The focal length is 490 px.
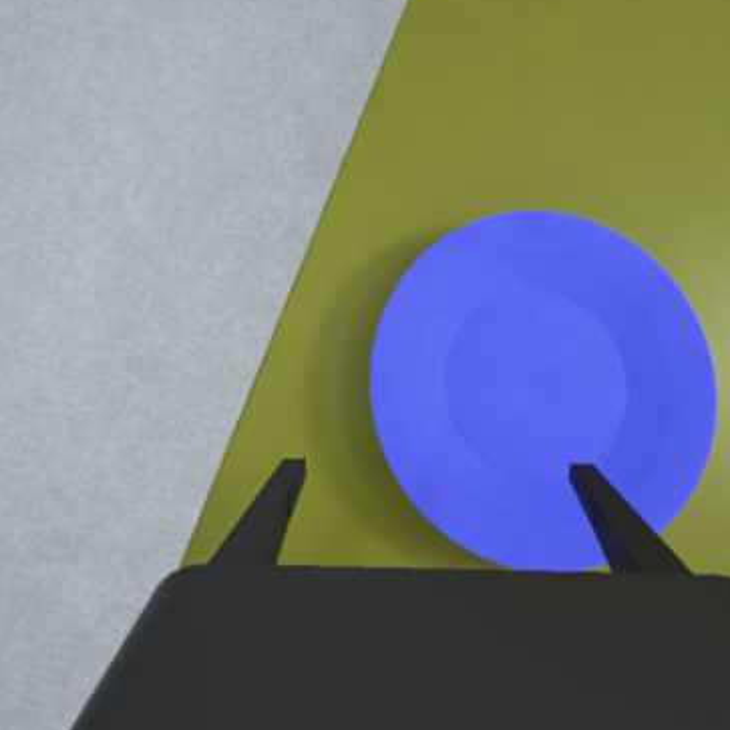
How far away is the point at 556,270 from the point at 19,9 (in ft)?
4.381

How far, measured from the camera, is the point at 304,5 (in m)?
1.065

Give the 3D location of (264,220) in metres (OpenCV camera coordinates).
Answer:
(-0.203, -0.305, 1.008)

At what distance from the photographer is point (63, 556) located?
927 mm

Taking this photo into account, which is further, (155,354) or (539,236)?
(155,354)

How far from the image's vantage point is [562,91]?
27.2 cm

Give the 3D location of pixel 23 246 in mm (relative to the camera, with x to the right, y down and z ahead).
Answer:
(-656, -236, 983)

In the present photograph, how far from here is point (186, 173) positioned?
3.319 ft

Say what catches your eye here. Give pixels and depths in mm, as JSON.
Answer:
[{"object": "plate", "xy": [539, 385], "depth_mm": 248}]

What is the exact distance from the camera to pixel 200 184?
3.315ft

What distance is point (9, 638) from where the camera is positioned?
0.910 m

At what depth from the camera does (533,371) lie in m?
0.249

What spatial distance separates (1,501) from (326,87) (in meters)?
1.028

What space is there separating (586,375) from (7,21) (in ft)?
4.490

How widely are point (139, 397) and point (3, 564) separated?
13.98 inches

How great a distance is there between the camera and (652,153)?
270 millimetres
